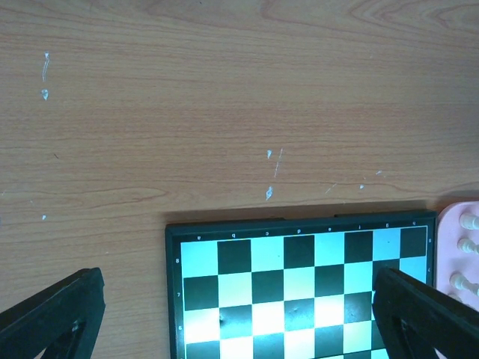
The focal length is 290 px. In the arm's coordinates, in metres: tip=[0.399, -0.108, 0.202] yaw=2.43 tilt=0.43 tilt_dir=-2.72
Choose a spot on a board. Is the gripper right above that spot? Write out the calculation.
Board: at (263, 289)
Going straight down, the gripper lands at: (201, 209)
Gap right in the image ≈ 0.057 m
Gap up in the image ≈ -0.077 m
Image right, in the arm's axes = (cos(yaw), sin(yaw)) = (cos(2.43), sin(2.43)) = (-0.757, 0.653)
Image up, in the arm's axes = (-sin(yaw), cos(yaw)) = (-0.653, -0.757)
Move = gap right × image right + gap up × image up = 0.057 × (-0.757, 0.653) + (-0.077) × (-0.653, -0.757) = (0.007, 0.096) m
Goal = tip + move = (0.399, -0.108) + (0.007, 0.096) = (0.406, -0.012) m
Distance to move = √(0.007² + 0.096²) = 0.096 m
Lined up (within 0.02 m)? 0.096 ≥ 0.02, so no
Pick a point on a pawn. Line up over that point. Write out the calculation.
Pawn: at (458, 280)
Going straight down, the gripper lands at: (201, 209)
Gap right in the image ≈ 0.287 m
Gap up in the image ≈ -0.089 m
Image right, in the arm's axes = (cos(yaw), sin(yaw)) = (cos(2.43), sin(2.43)) = (-0.757, 0.653)
Image up, in the arm's axes = (-sin(yaw), cos(yaw)) = (-0.653, -0.757)
Move = gap right × image right + gap up × image up = 0.287 × (-0.757, 0.653) + (-0.089) × (-0.653, -0.757) = (-0.159, 0.255) m
Goal = tip + move = (0.399, -0.108) + (-0.159, 0.255) = (0.240, 0.147) m
Distance to move = √((-0.159)² + 0.255²) = 0.301 m
Already lined up (within 0.02 m)? 0.301 ≥ 0.02, so no
